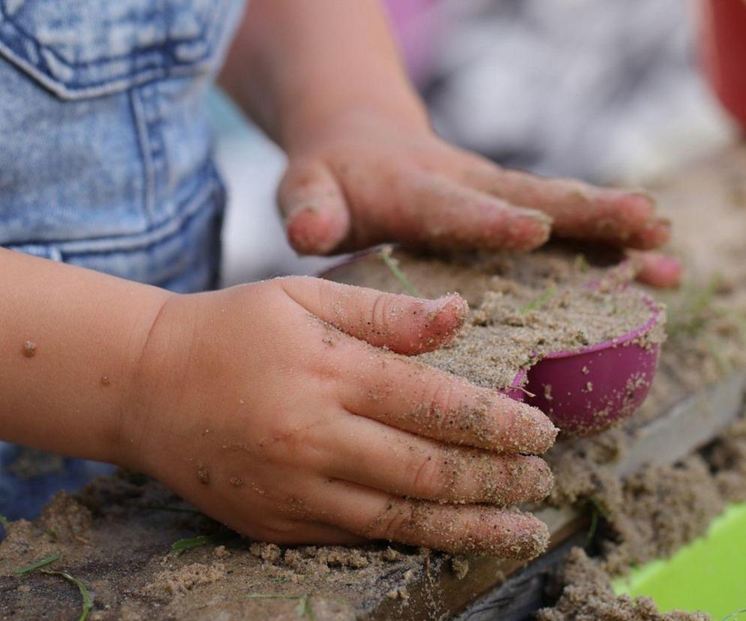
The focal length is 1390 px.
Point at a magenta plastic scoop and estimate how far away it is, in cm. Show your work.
Position in the image: (585, 372)
Edge pixels: (323, 276), (648, 390)
Apparent size = √((648 - 323)² + (390 - 276)²) = 344 px
Physical size ≈ 9.0 cm
Distance = focal length · physical size / apparent size = 1390 · 9.0 / 344 = 36.4 cm
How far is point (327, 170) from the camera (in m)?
0.46
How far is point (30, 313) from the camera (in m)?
0.35
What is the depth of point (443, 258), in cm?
43.2
